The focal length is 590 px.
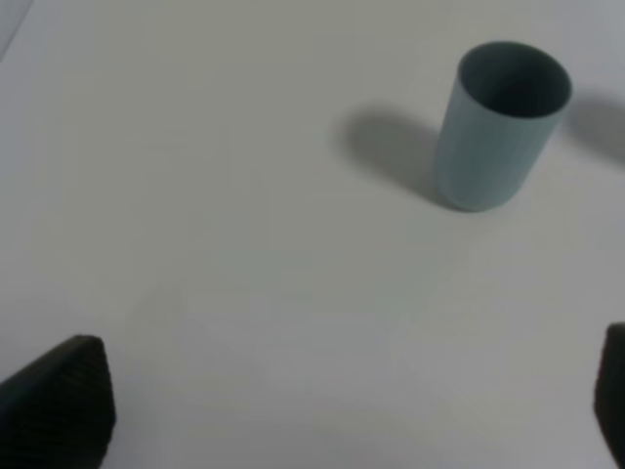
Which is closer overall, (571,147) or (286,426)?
(286,426)

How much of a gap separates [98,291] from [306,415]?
13.6 cm

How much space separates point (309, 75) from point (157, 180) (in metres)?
0.148

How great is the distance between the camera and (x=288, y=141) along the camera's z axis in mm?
417

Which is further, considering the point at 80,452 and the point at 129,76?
the point at 129,76

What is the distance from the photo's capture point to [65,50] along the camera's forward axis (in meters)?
0.466

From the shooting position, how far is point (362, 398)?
0.302 meters

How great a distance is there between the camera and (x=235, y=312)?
0.330 metres

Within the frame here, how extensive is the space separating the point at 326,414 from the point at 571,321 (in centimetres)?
15.1

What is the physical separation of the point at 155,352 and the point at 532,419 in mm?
195

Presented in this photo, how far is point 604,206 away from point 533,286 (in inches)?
3.55

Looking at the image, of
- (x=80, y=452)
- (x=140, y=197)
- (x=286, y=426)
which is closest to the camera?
(x=80, y=452)

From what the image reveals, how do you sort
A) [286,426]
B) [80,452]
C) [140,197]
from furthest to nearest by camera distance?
[140,197] → [286,426] → [80,452]

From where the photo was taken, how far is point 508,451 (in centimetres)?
28.8

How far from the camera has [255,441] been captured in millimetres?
285

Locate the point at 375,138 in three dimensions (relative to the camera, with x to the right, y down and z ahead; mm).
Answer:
(46, -66, 423)

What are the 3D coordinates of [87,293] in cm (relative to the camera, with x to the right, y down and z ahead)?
(-12.5, 3.5, 33.3)

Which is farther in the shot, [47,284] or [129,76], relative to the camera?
[129,76]

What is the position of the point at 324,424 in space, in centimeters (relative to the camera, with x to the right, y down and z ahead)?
(0.6, 9.5, 29.2)

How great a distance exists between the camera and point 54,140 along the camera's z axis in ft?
1.338

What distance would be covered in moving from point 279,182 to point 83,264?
13.1 centimetres

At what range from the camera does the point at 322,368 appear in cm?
31.1

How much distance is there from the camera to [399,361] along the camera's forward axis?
0.316m
